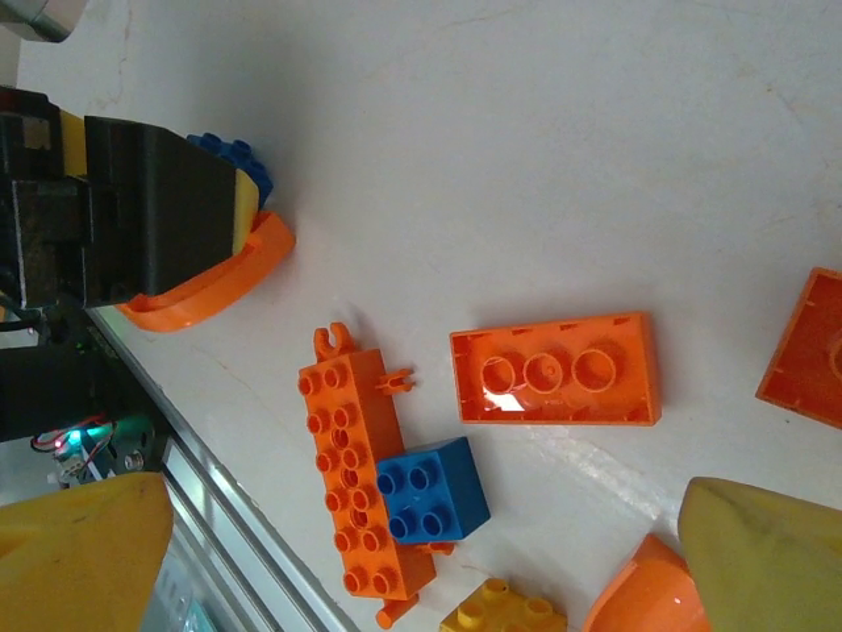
From the camera's view, does the gripper sit left or right of the small yellow block located at x=495, y=608?
Answer:
left
Does the gripper overshoot the small yellow block located at x=495, y=608 with its fingertips when it advances 2 cm in its pointing direction?
Answer:
no
Toward the small blue cube located at x=430, y=487, does the small yellow block located at x=495, y=608 need to move up or down in the image?
Answer:
up
